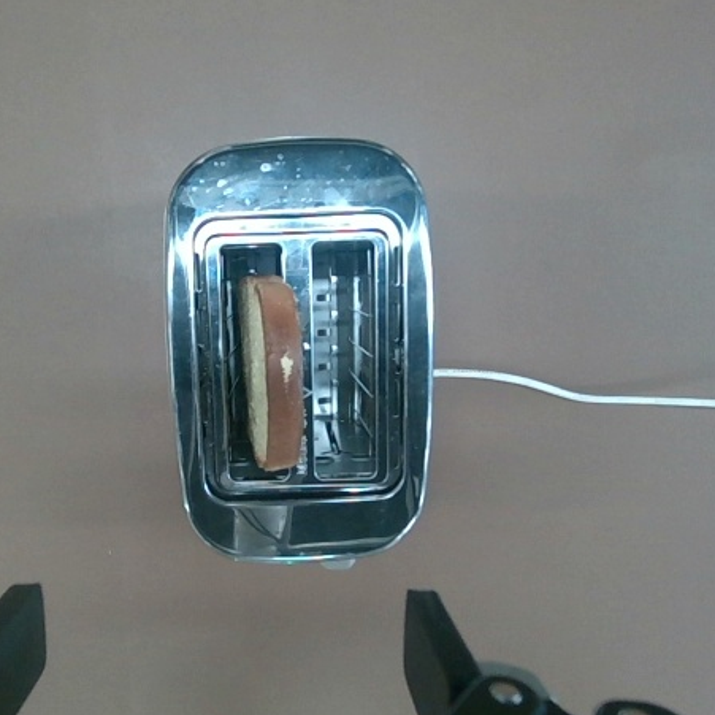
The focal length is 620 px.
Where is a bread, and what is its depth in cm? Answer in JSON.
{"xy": [270, 317], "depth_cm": 30.3}
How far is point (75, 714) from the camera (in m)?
0.595
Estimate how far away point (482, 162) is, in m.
0.511
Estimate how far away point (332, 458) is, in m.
0.378
